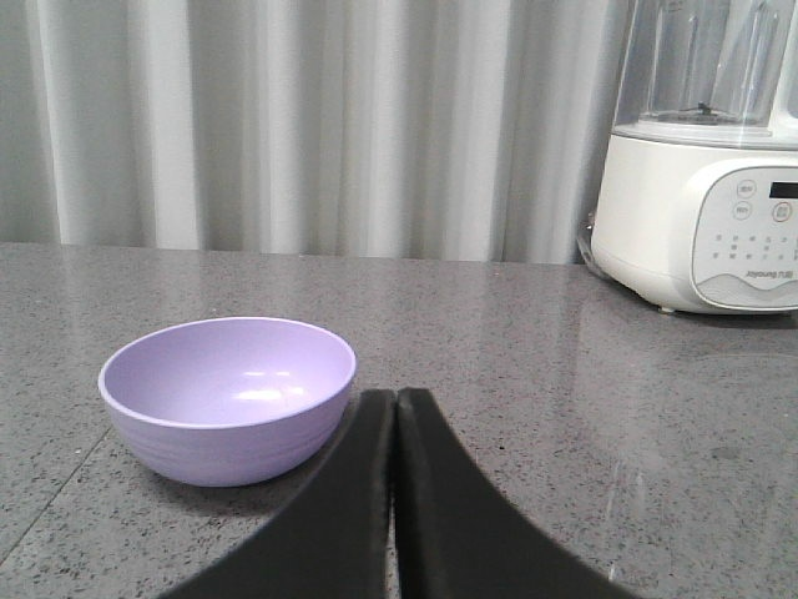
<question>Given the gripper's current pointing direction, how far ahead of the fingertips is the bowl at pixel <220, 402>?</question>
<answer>about 23.2 centimeters</answer>
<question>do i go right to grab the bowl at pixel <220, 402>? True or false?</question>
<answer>false</answer>
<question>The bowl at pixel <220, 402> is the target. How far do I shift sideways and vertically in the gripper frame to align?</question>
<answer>left by 10.9 centimeters and down by 13.8 centimeters</answer>
